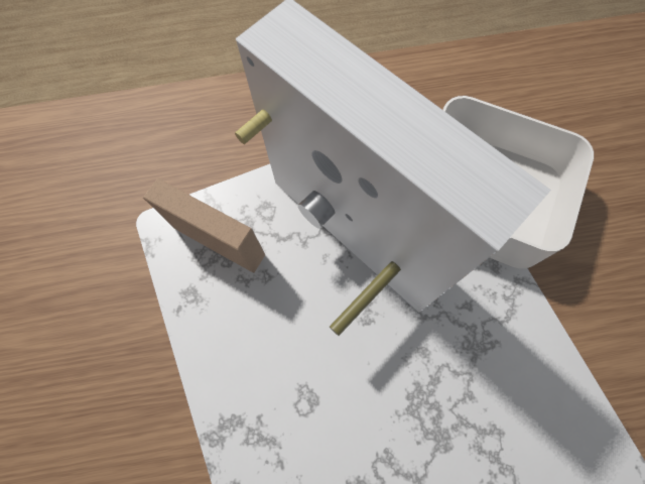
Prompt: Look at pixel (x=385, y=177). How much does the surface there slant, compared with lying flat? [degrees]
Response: 90

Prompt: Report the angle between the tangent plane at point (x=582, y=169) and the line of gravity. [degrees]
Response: 0

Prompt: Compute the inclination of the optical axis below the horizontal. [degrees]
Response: 71

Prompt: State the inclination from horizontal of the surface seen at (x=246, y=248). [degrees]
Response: 90

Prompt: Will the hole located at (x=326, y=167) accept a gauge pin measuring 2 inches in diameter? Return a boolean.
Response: false

